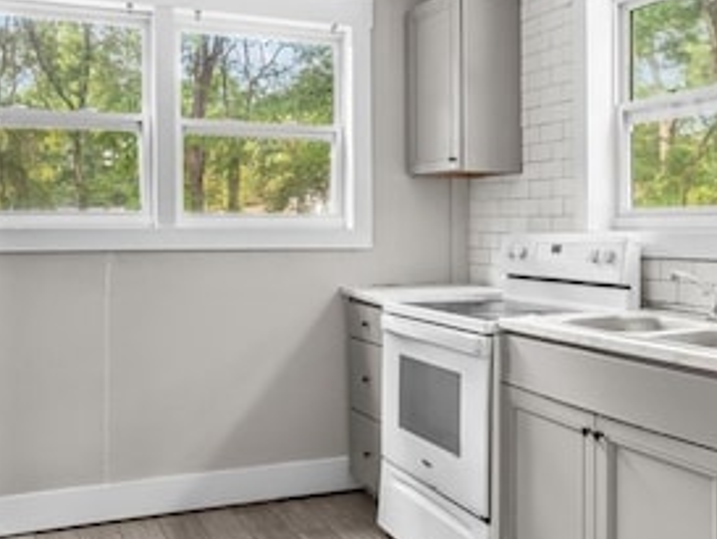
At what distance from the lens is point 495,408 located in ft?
9.00

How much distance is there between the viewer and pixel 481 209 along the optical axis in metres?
4.19

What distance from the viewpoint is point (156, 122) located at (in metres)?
3.74

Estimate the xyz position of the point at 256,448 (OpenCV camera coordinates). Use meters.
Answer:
(-0.46, 0.81, 3.93)

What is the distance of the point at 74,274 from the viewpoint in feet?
11.9

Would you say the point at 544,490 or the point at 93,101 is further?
the point at 93,101

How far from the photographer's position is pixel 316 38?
4.06 meters

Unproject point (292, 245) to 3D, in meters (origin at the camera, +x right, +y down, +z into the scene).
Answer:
(-0.30, -0.11, 3.96)

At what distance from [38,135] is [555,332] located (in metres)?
2.35

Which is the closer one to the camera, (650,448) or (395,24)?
(650,448)

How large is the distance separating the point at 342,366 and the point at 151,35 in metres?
1.74

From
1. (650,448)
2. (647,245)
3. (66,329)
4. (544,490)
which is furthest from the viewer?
(66,329)

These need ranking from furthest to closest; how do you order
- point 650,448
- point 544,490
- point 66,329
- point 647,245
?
point 66,329
point 647,245
point 544,490
point 650,448

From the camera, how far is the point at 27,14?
3.59m

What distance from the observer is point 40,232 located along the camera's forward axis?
355 cm

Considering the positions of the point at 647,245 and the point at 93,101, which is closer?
the point at 647,245

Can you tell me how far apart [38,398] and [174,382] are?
0.55 meters

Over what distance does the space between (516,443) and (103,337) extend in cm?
187

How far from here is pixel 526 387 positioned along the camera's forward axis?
2.63 meters

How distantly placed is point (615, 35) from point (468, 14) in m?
0.69

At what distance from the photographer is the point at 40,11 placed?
361 centimetres

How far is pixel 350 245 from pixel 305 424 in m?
0.86

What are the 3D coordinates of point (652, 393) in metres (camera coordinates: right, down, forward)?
(0.73, 0.31, 2.08)
